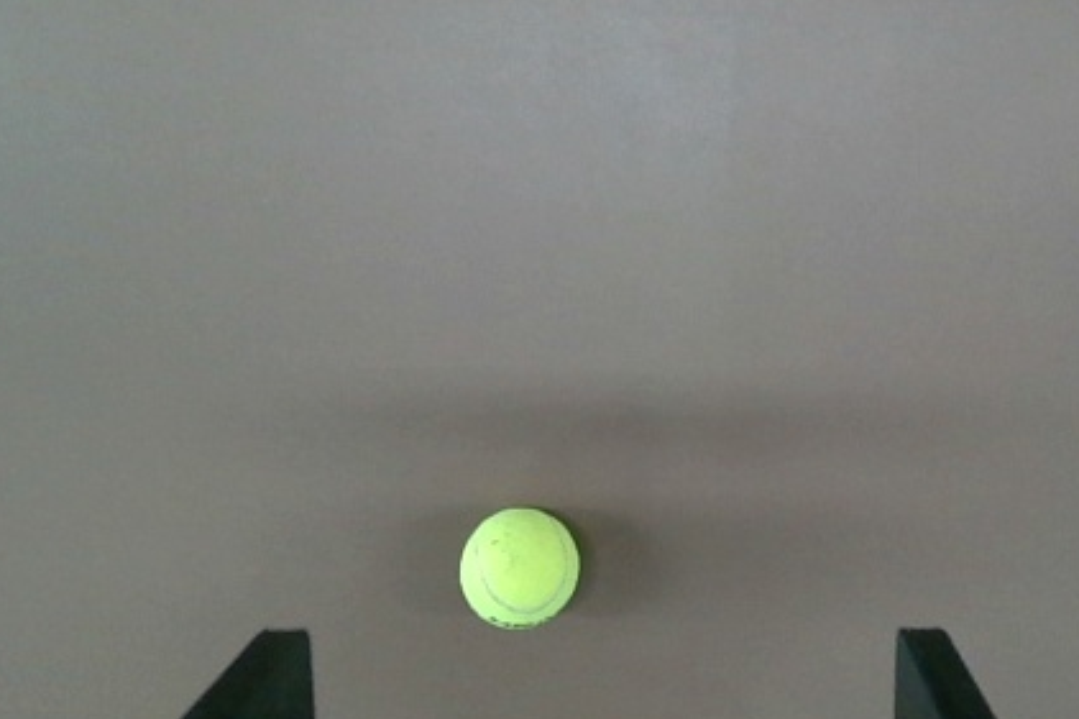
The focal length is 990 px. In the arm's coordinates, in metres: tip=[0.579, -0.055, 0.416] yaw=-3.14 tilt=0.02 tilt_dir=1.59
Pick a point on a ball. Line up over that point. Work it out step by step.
Ball: at (517, 571)
Where the gripper would land: (653, 306)
Offset right in the image ≈ -0.074 m
Offset up in the image ≈ -0.135 m
Image right, in the arm's axes = (cos(yaw), sin(yaw)) = (cos(-3.14), sin(-3.14)) = (-1.000, -0.002)
Image up, in the arm's axes = (-sin(yaw), cos(yaw)) = (0.002, -1.000)
Move = offset right * image right + offset up * image up = -0.074 * (-1.000, -0.002) + (-0.135) * (0.002, -1.000) = (0.074, 0.135) m
Target = tip + move = (0.579, -0.055) + (0.074, 0.135) = (0.653, 0.080) m
Length of the move = sqrt(0.074^2 + 0.135^2) = 0.154 m
Lined up already (within 0.02 m)? 0.154 >= 0.02, so no
